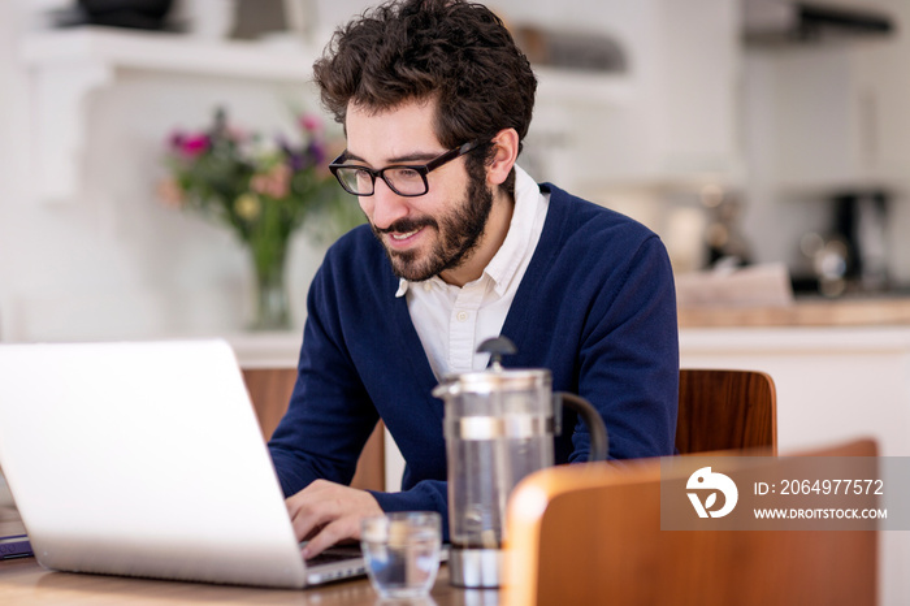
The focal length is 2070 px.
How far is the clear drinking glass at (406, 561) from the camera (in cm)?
146.1
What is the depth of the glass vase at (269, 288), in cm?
551.7
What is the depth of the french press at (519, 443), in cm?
151.4
